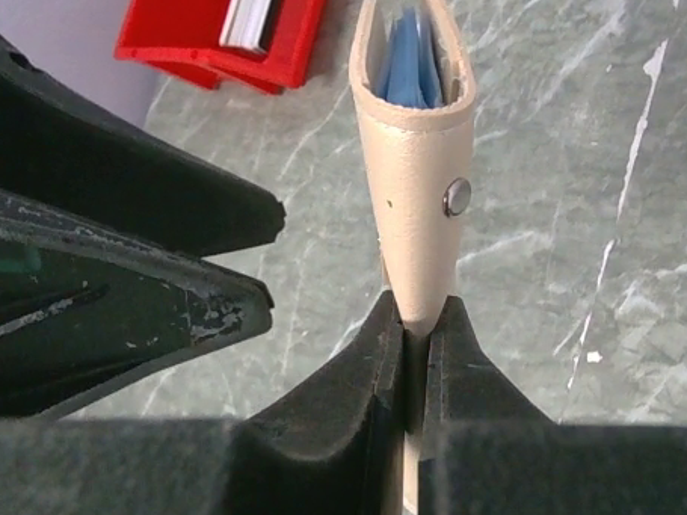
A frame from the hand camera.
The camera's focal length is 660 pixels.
The actual distance between the spot at (174, 378) and the spot at (520, 278) is close to 32.9 cm.
Measured from the camera, the spot at (520, 278) is 37.0 cm away.
In this image, the depth of the spot at (174, 378) is roughly 57.8 cm.
For the spot at (521, 225) versus the spot at (677, 230), the deeper object is the spot at (521, 225).
From where the picture was taken, the spot at (2, 284) is about 14.7 cm away.
In this image, the spot at (624, 320) is behind the spot at (414, 243) by roughly 21.3 cm.
A straight line from the spot at (521, 225) to the spot at (414, 243) would be 28.0 cm long.
